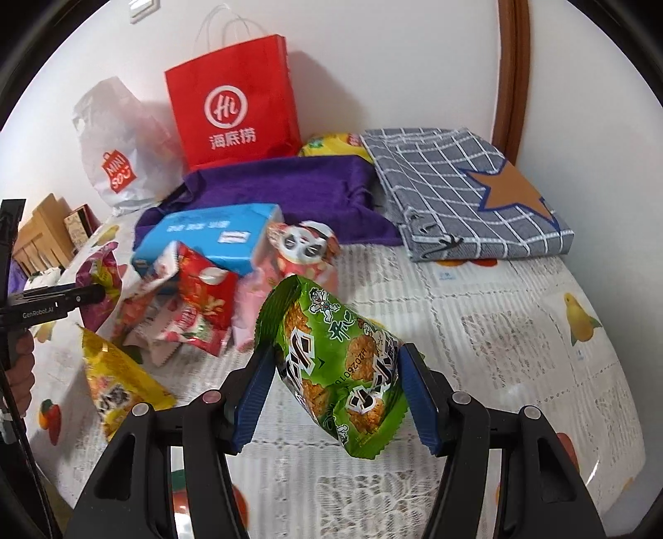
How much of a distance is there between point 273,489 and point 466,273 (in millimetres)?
252

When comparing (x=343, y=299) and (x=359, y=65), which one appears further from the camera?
(x=359, y=65)

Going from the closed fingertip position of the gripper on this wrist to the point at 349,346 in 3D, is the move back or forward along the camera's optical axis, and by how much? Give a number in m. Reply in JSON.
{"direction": "back", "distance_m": 0.033}

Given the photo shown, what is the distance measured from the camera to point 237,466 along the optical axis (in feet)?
0.414

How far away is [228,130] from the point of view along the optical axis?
14.74 inches

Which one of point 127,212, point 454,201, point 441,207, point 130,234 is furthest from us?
point 127,212

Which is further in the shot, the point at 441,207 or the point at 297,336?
the point at 441,207

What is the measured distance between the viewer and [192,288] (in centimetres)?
17.9

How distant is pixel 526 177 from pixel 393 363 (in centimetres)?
58.1

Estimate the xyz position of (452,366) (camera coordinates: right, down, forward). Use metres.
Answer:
(0.087, 0.063, 0.170)

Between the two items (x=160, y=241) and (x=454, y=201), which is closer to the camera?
(x=160, y=241)

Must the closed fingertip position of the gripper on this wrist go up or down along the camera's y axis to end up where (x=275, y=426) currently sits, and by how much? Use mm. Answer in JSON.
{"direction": "down", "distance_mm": 58}

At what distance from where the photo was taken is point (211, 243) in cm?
20.1

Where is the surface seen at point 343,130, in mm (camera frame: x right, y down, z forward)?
(15, -325, 478)

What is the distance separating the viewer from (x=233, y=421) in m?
0.063

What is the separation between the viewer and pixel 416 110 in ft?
1.431

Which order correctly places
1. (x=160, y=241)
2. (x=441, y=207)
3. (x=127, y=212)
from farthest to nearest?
(x=127, y=212) > (x=441, y=207) > (x=160, y=241)

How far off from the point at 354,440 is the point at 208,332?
149 millimetres

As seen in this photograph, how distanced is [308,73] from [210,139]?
0.235 metres

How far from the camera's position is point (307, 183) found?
39.2cm

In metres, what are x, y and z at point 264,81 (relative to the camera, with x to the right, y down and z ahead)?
(-0.117, -0.327, 0.308)

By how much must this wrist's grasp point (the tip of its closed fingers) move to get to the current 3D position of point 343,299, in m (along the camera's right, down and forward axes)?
(0.005, -0.021, 0.095)

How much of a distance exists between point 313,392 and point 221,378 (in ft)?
0.379

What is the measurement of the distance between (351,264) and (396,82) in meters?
0.427

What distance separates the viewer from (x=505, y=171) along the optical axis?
33.2cm

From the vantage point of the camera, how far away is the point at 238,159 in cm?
41.6

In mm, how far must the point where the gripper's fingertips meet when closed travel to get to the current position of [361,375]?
36
